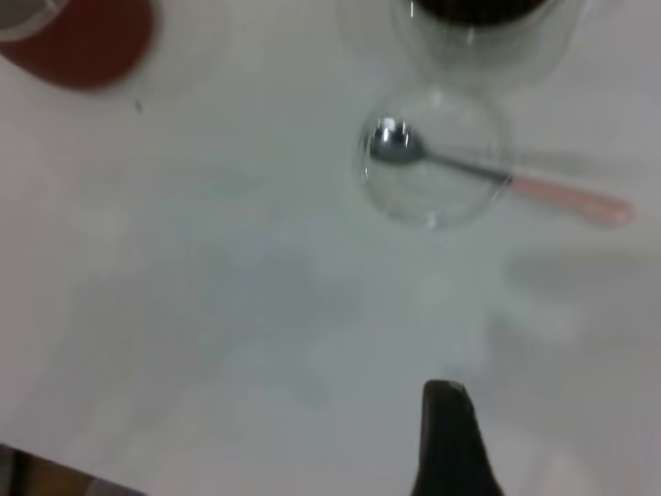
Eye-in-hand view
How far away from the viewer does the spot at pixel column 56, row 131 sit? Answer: ~43.5 centimetres
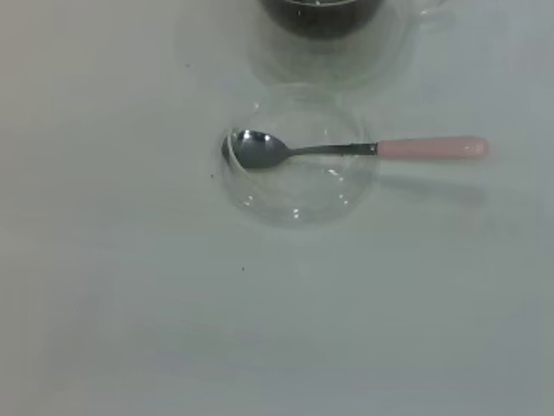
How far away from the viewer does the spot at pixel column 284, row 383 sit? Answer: ~49.6 centimetres
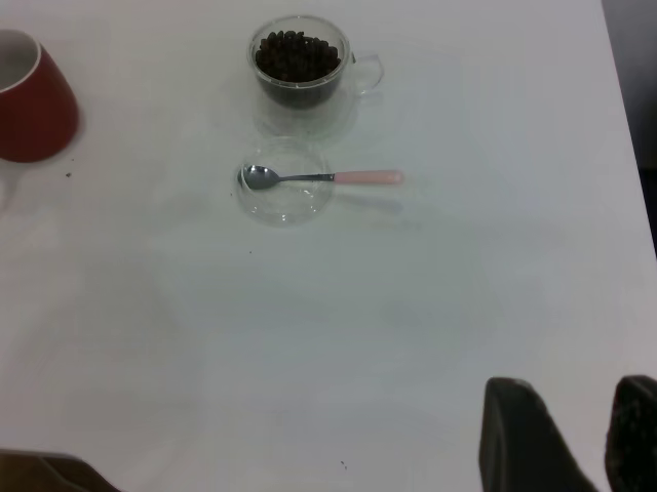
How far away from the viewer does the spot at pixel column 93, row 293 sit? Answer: ~51.3 centimetres
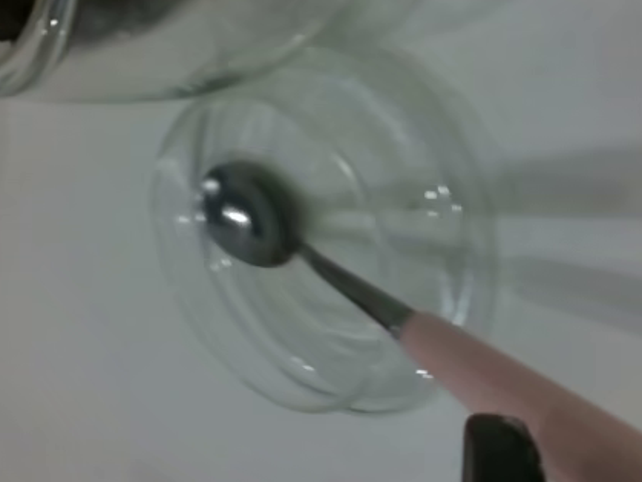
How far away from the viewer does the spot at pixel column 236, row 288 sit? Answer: ~26.3 centimetres
